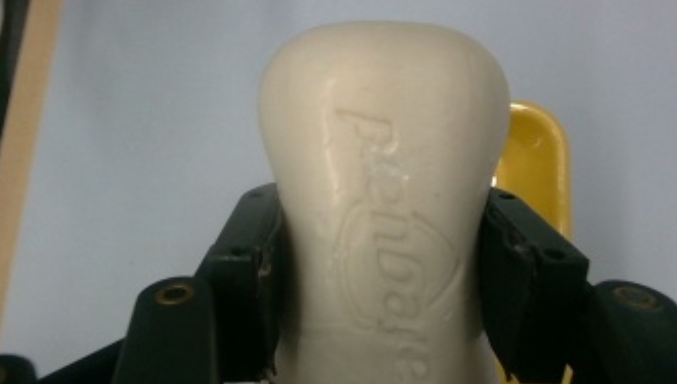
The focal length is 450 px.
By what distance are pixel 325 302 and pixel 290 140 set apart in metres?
0.03

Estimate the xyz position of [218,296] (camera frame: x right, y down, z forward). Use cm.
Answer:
(-1.9, 1.6, 6.9)

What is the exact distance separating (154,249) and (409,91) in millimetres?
183

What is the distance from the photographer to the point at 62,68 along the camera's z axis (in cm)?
23.2

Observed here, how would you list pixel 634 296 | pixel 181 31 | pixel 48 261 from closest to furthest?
pixel 634 296, pixel 48 261, pixel 181 31

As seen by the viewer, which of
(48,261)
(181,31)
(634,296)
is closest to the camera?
(634,296)

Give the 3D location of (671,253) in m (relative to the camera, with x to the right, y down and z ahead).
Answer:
(0.162, 0.030, 0.218)

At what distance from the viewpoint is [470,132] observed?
7.0 centimetres

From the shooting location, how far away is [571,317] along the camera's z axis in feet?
0.23

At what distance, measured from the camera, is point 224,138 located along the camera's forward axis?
0.740 ft

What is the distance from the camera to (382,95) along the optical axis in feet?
0.23

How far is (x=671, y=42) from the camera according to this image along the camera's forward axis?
0.24 m

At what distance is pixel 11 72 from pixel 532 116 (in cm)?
32.1

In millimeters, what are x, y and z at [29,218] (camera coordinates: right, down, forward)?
(-154, 13, 218)

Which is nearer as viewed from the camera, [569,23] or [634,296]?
[634,296]

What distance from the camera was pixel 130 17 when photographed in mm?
237

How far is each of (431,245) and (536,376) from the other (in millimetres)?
28

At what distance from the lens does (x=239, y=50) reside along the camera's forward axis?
234mm

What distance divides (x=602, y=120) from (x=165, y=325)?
0.24 metres

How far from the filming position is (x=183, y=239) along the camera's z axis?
21.6 cm

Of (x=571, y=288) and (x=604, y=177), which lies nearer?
(x=571, y=288)

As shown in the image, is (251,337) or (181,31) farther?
(181,31)

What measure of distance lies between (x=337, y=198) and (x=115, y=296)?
0.18 metres
